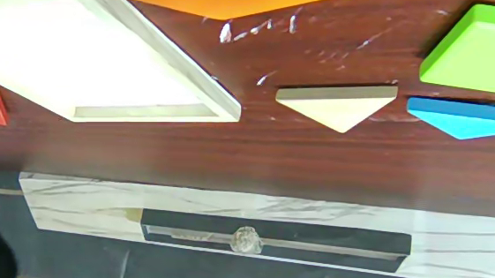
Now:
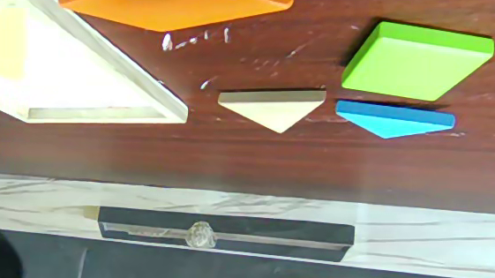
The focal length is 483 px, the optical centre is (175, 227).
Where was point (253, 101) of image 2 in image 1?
[314, 98]
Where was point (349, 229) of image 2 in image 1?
[406, 237]
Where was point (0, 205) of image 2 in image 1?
[44, 205]
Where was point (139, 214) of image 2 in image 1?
[183, 217]
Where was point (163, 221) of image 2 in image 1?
[207, 225]
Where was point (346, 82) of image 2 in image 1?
[424, 76]
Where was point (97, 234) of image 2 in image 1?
[139, 236]
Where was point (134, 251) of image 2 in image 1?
[177, 255]
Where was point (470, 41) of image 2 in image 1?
out of view
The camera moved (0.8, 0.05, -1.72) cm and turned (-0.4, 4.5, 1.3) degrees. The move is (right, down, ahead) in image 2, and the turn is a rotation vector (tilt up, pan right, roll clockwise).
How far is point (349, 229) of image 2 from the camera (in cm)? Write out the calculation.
In image 1: (406, 237)
Lens distortion: small
Without the rotation = (406, 237) rotated by (0.4, -4.5, -1.3) degrees = (361, 229)
Disparity in x = 361 − 349 = 12 px
Pixels from centre = 361 − 175 = 186 px
Depth = (focal length × move right − pixels from centre × move ahead) ÷ disparity = (483 × 0.8 − 186 × (-1.72)) ÷ 12 = (386.4 − (-319.92)) ÷ 12 = 706.32 ÷ 12 = 58.9 cm
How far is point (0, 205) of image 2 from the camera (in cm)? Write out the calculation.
In image 1: (44, 205)
Lens distortion: small
Without the rotation = (44, 205) rotated by (0.4, -4.5, -1.3) degrees = (2, 205)
Disparity in x = 2 − 0 = 2 px, too small to triangulate
Depth ≈ 77.9 cm
